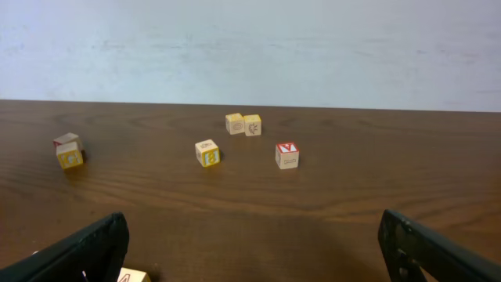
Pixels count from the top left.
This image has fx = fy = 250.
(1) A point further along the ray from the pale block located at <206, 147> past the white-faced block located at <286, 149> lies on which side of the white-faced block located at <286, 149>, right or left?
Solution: right
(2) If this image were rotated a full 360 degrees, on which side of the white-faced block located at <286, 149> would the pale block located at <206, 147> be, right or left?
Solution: left
